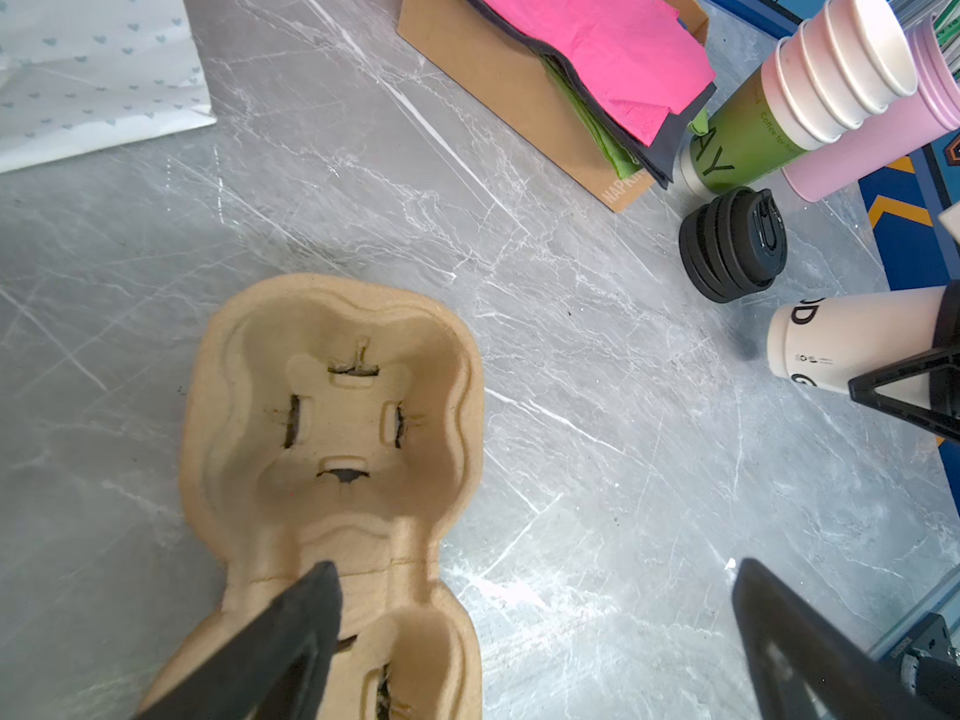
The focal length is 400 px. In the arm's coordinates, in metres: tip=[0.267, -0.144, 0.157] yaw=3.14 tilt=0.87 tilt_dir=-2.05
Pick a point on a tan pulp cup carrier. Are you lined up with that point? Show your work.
Tan pulp cup carrier: at (332, 443)
Going straight down, the gripper lands at: (437, 540)
Error right in the picture: about -0.041 m
Error up in the picture: about 0.037 m
Picture right, in the arm's axes = (cos(yaw), sin(yaw)) = (cos(3.14), sin(3.14)) = (-1.000, 0.002)
Picture up, in the arm's axes = (-sin(yaw), cos(yaw)) = (-0.002, -1.000)
Move = error right * picture right + error up * picture up = -0.041 * (-1.000, 0.002) + 0.037 * (-0.002, -1.000) = (0.041, -0.037) m
New position = tip + move = (0.267, -0.144) + (0.041, -0.037) = (0.308, -0.181) m
Distance to move = sqrt(0.041^2 + (-0.037)^2) = 0.055 m
Lined up (within 0.02 m)? 0.055 >= 0.02, so no
